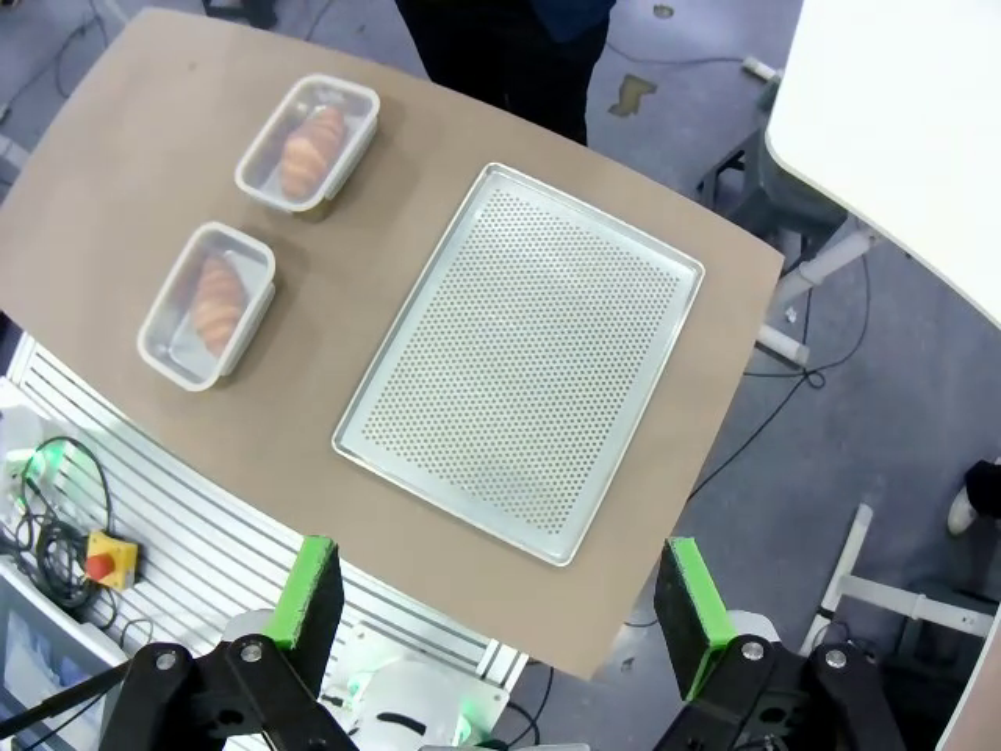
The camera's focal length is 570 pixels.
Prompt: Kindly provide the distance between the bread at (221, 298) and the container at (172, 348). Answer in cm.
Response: 9.6 cm

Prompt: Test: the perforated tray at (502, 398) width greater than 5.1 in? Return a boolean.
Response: true

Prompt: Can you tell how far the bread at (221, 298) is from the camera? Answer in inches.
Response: 25.3 in

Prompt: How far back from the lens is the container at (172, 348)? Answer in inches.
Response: 25.4 in

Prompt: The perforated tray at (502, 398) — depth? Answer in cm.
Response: 65.4 cm

